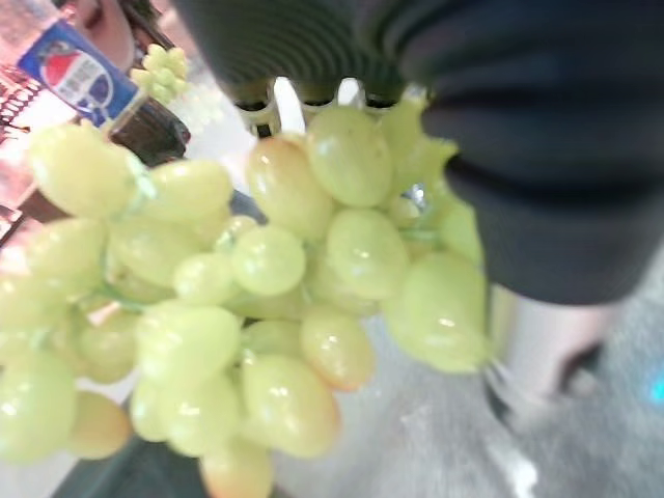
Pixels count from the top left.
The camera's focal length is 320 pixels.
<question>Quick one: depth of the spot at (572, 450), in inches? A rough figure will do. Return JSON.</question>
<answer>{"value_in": 5}</answer>
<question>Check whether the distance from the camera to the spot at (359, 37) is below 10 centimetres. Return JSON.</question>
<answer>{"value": true}</answer>
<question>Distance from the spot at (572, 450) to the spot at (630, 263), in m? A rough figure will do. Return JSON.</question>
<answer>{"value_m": 0.12}</answer>
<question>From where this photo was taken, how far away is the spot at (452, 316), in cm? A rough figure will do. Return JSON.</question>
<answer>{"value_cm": 9}</answer>
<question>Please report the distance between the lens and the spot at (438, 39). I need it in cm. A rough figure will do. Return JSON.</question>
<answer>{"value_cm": 5}</answer>
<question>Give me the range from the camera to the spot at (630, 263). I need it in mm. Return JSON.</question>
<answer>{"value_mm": 52}</answer>
